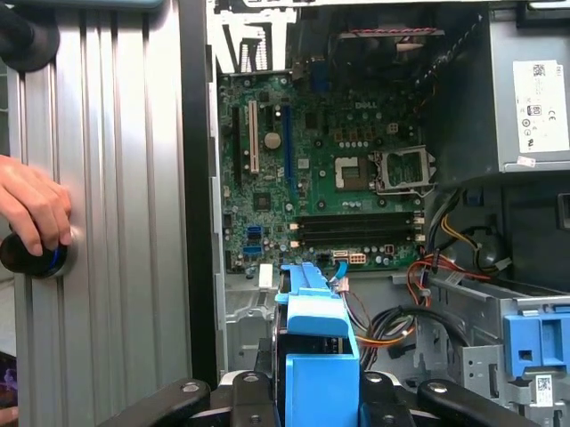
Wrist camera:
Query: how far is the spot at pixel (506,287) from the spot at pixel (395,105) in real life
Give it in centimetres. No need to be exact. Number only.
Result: 24
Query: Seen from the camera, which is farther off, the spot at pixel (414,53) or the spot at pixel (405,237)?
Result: spot at pixel (405,237)
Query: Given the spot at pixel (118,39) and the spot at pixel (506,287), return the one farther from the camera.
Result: spot at pixel (118,39)
